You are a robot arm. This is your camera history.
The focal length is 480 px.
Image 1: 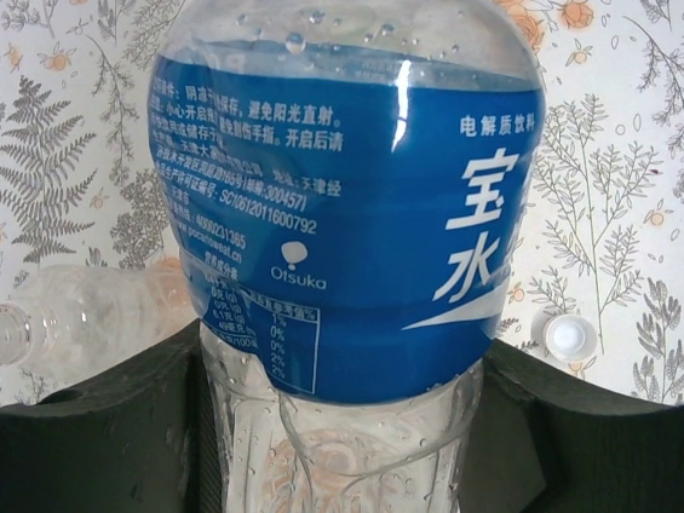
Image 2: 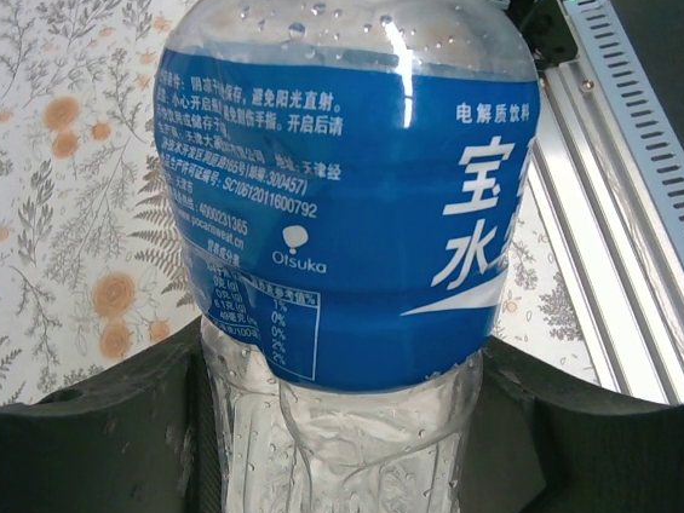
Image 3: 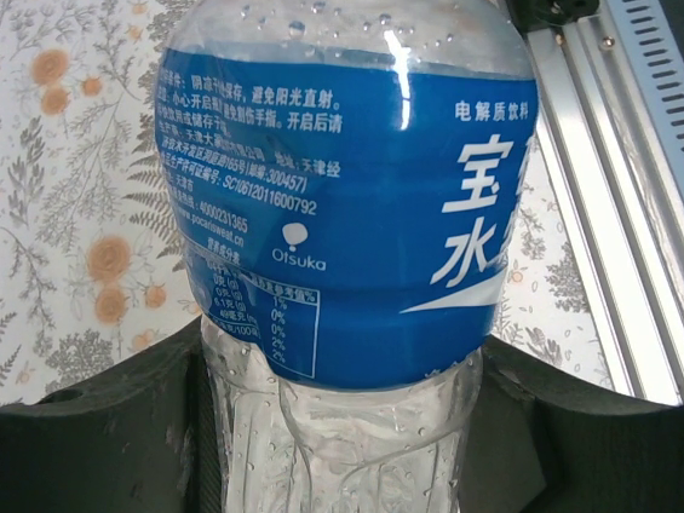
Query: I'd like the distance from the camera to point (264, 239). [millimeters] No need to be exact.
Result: 64
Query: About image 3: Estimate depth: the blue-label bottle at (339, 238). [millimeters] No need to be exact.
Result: 60
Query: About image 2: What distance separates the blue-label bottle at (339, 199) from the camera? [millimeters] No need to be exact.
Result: 62
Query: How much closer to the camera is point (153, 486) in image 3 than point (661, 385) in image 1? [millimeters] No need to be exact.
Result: 223
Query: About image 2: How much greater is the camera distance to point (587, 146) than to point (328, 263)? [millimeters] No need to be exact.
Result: 340
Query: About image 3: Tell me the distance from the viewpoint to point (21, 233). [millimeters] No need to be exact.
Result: 417
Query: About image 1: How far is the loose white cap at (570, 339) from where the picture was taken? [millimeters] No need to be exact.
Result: 311
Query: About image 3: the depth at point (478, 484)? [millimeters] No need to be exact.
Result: 97
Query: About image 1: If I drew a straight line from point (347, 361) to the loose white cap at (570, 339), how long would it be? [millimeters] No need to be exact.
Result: 290
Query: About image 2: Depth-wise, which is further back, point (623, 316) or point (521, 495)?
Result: point (623, 316)
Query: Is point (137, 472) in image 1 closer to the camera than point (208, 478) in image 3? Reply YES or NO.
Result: YES
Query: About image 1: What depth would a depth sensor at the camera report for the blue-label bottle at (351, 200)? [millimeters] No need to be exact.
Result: 55
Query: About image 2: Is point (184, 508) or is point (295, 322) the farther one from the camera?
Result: point (184, 508)
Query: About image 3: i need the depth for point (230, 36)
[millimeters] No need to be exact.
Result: 59
